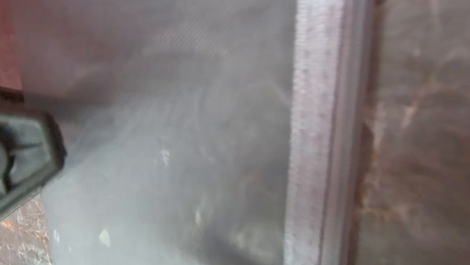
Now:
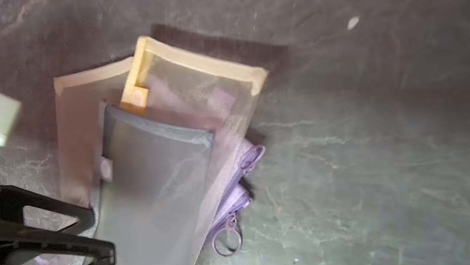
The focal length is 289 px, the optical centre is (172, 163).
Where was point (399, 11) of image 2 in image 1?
out of view
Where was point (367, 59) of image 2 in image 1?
out of view
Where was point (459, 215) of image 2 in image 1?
out of view
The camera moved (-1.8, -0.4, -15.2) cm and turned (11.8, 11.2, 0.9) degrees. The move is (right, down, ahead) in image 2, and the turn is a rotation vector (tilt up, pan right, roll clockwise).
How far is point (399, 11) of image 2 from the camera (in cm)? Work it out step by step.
In image 1: out of view, so can't triangulate
Depth by eye ≈ 18.5 cm
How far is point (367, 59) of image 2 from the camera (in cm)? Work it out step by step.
In image 1: out of view, so can't triangulate
Depth by eye ≈ 19.3 cm
